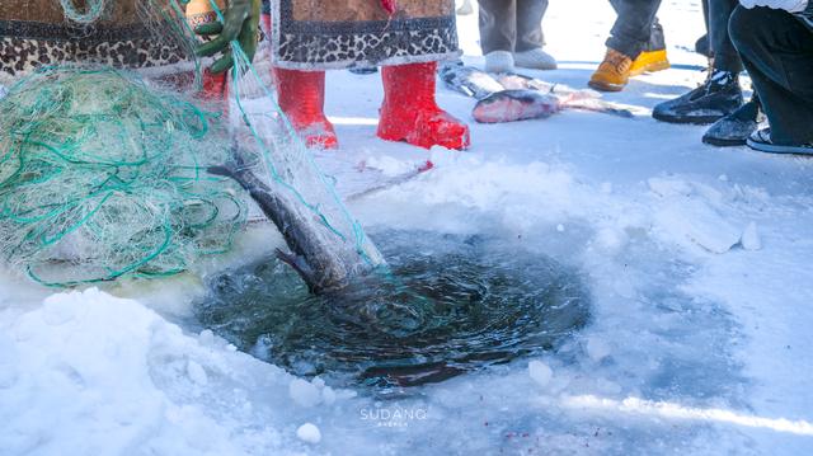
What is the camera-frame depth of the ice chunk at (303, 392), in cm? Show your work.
Opposite edges: (288, 392), (320, 392)
Actual size parallel to the image plane ≈ 6.2 cm
Size in pixels = 320 - 288 = 32 px
Focal length ≈ 860 px
Depth = focal length * actual size / size in pixels = 860 * 6.2 / 32 = 166.6 cm
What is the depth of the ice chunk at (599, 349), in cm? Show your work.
Opposite edges: (585, 349), (611, 349)
Actual size parallel to the image plane ≈ 5.7 cm
Size in pixels = 611 - 585 = 26 px
Depth = focal length * actual size / size in pixels = 860 * 5.7 / 26 = 188.5 cm
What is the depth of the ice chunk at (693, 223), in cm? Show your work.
Opposite edges: (662, 205), (739, 244)
Actual size parallel to the image plane ≈ 25.6 cm
Size in pixels = sqrt((739 - 662)^2 + (244 - 205)^2) = 86 px
Depth = focal length * actual size / size in pixels = 860 * 25.6 / 86 = 256.0 cm
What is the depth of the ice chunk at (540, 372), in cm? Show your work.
Opposite edges: (540, 360), (540, 384)
Actual size parallel to the image plane ≈ 4.9 cm
Size in pixels = 384 - 360 = 24 px
Depth = focal length * actual size / size in pixels = 860 * 4.9 / 24 = 175.6 cm
